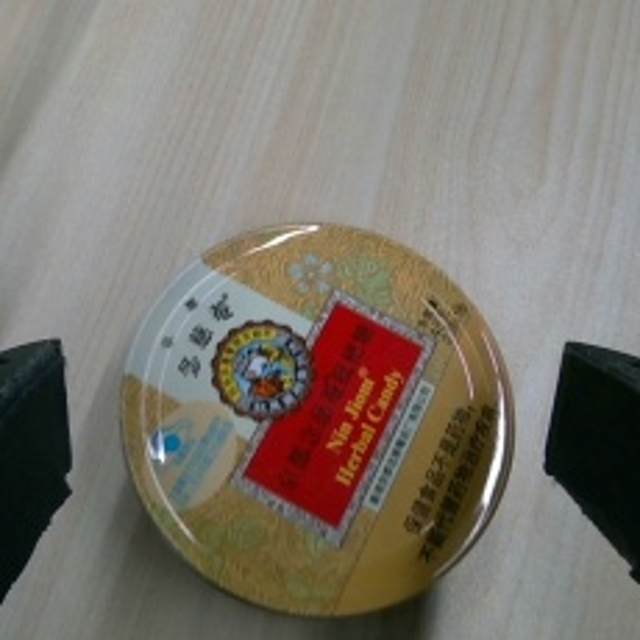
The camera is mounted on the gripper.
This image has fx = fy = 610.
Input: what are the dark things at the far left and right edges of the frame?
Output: Gripper fingers
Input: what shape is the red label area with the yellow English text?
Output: Rectangular
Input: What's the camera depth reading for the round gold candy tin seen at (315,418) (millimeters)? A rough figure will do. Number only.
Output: 105
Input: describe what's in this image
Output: A round gold Nin Jiom Herbal Candy tin sits on a pale wood-grain surface, with dark gripper fingers at the left and right edges.
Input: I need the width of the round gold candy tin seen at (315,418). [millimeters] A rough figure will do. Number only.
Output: 68
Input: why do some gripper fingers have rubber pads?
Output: Rubber adds friction, so the gripper can hold objects without squeezing as hard.
